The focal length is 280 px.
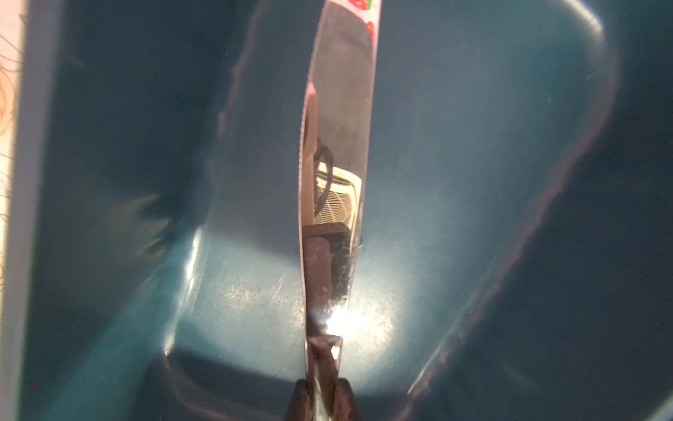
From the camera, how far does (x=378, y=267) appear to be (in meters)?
0.127

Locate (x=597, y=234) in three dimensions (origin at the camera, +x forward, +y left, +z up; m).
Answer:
(0.106, -0.095, -0.009)

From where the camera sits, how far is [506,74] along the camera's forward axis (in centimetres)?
11.3

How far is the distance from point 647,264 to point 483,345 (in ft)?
0.206

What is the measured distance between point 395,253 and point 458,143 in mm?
50

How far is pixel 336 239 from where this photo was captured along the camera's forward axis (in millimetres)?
68

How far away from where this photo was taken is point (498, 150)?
120mm

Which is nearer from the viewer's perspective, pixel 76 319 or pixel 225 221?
pixel 76 319

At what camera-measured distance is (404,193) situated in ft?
0.396

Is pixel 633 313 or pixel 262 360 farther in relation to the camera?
pixel 262 360

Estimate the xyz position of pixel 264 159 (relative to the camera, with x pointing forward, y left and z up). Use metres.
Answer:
(0.112, 0.029, 0.018)

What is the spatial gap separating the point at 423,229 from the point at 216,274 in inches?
3.73

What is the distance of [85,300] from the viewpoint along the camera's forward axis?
0.235ft

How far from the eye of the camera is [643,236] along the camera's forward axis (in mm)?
95

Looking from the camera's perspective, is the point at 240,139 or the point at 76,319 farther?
the point at 240,139

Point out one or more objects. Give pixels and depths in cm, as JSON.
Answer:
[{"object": "knife", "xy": [336, 146], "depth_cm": 6.3}]

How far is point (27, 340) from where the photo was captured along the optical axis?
0.189 ft

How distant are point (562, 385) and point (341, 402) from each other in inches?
3.12
